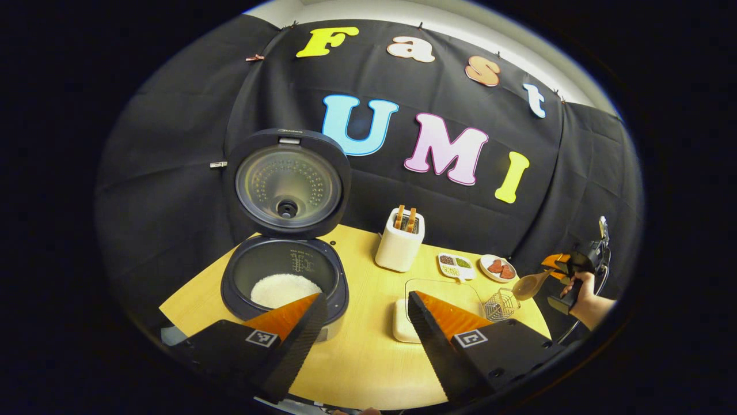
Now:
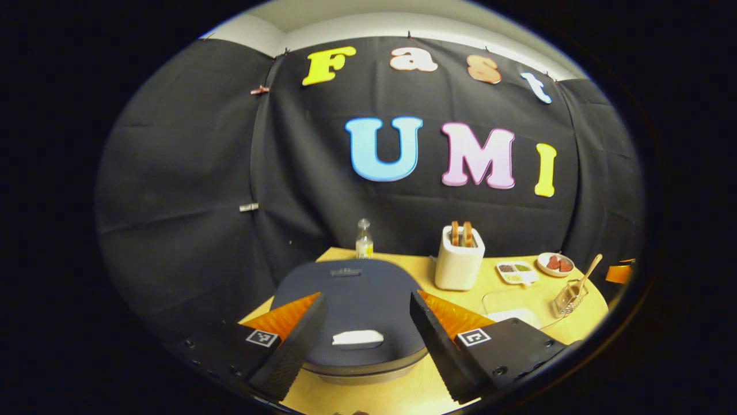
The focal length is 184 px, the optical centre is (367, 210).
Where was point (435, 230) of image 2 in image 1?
[385, 210]
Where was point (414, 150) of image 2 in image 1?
[383, 131]
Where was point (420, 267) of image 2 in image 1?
[366, 242]
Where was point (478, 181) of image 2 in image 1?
[438, 172]
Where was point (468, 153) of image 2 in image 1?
[436, 144]
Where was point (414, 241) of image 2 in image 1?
[366, 216]
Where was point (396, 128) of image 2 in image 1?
[371, 108]
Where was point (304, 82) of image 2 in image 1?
[298, 54]
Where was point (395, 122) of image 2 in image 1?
[372, 103]
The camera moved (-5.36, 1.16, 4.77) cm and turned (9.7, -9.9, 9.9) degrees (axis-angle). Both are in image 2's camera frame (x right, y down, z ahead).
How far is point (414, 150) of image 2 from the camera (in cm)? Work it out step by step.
Same point in image 1: (383, 131)
Lens distortion: too large to triangulate
Depth ≈ 68.4 cm
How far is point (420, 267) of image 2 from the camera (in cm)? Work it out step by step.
Same point in image 1: (366, 242)
Lens distortion: too large to triangulate
Depth ≈ 60.5 cm
